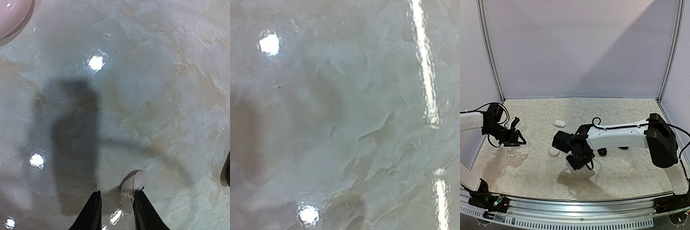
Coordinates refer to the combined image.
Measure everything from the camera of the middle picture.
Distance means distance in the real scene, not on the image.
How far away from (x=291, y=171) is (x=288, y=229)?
0.123 ft

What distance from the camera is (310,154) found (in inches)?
5.68

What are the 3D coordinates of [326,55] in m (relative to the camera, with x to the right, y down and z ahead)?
(-0.011, -0.033, 0.141)

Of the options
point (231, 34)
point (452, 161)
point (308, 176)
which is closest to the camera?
point (231, 34)

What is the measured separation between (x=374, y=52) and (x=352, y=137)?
54mm

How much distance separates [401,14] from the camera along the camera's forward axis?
6.14 inches

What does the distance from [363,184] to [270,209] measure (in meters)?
0.06

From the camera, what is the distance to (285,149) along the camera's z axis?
139 millimetres

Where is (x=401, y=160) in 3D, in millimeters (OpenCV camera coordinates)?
(38, 31, 168)

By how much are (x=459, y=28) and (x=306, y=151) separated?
145 mm

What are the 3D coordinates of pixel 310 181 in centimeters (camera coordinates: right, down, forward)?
(-2.1, 3.8, 14.6)

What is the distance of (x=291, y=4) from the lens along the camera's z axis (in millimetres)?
130

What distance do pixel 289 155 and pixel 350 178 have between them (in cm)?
4.1

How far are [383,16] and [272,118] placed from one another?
0.09 m

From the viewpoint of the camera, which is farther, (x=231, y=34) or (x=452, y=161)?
(x=452, y=161)

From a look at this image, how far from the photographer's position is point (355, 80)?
0.15m

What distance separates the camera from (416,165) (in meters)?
0.17

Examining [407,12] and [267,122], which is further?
[407,12]

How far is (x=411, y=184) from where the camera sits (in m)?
0.17

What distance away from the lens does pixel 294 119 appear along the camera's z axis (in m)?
0.14

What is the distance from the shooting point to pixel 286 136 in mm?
138

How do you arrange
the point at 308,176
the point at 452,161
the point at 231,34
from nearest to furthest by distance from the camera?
1. the point at 231,34
2. the point at 308,176
3. the point at 452,161
